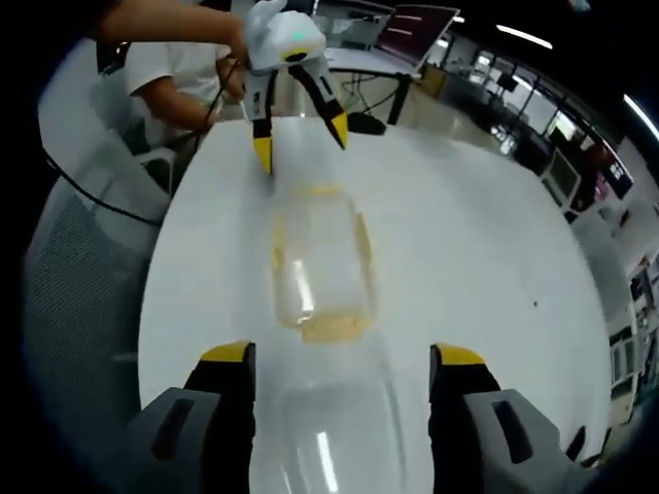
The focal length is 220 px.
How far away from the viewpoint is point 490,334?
221mm

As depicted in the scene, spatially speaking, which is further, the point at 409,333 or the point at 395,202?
the point at 395,202

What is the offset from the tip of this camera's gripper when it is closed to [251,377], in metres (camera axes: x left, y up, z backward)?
(0.052, -0.005, 0.043)

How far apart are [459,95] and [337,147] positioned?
4813 mm

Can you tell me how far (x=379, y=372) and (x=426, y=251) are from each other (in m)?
0.166

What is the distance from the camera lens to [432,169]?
395 mm

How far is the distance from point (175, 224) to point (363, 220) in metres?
0.264

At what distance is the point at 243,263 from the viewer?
229 mm

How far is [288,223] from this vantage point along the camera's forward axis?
266mm

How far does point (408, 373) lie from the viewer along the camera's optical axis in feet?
0.623

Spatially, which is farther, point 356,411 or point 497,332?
point 497,332

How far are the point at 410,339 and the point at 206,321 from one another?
21.5cm

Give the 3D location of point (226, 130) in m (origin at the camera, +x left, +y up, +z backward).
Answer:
(0.248, 0.266, -0.382)

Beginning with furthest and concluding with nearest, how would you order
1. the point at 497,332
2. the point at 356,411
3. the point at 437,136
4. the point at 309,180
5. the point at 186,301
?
the point at 437,136 → the point at 309,180 → the point at 497,332 → the point at 186,301 → the point at 356,411

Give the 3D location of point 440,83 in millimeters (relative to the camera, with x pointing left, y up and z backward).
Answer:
(-2069, 3389, -3109)

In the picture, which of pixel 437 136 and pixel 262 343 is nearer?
pixel 262 343

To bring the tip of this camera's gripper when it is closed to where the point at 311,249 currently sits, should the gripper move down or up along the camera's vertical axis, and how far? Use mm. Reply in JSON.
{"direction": "up", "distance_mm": 56}

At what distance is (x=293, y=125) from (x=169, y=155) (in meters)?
0.402

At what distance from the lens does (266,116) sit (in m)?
0.200

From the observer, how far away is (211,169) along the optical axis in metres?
0.307

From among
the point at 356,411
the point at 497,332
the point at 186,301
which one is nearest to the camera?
the point at 356,411

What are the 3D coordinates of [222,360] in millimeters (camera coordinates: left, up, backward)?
(53, -51, -81)

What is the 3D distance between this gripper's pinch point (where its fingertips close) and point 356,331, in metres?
0.085

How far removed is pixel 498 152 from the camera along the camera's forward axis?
256.3cm

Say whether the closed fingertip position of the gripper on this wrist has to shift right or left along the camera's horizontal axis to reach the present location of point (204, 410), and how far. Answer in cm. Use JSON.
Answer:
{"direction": "left", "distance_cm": 5.5}

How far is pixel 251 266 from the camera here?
0.229 m

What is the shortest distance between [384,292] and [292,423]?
16.8cm
